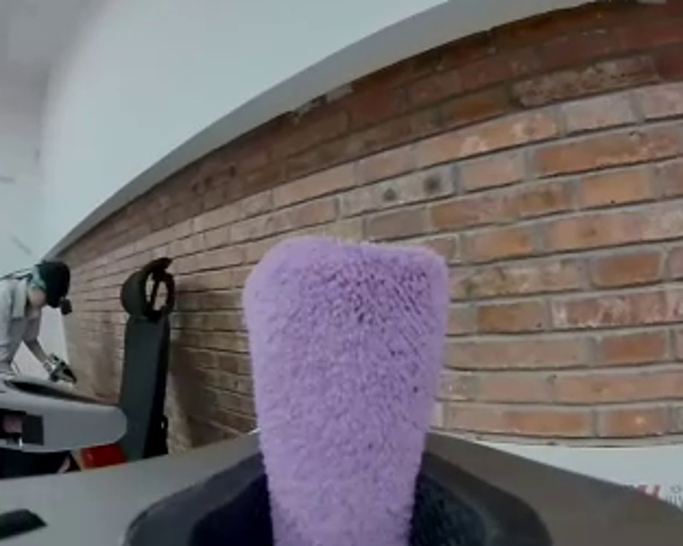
1. How do the point at x=500, y=424 and the point at x=147, y=453 compare, which is closer to the camera?
the point at x=500, y=424
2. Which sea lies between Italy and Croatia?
The Adriatic Sea
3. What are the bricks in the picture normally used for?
Building walls
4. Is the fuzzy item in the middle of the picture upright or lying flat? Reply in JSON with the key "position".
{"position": "upright"}
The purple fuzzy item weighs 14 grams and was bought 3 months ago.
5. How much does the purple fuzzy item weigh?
The purple fuzzy item weighs 14 grams.
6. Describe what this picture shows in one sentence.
A fuzzy purple item stands up in the foreground in front of a brick wall, with a person wearing dark headgear working at the far left.
7. Please tell me whether the point at x=402, y=315 or the point at x=542, y=383 is farther from the camera.
the point at x=542, y=383
8. delta depth the point at x=212, y=38 vs the cloth near x=345, y=402? (in millimeters) No need to be exact. Write numbers in words.
six hundred one millimetres
9. Let me know the depth of the point at x=465, y=105. (in millimeters) No need to be exact. Write numbers in words.
five hundred eight millimetres
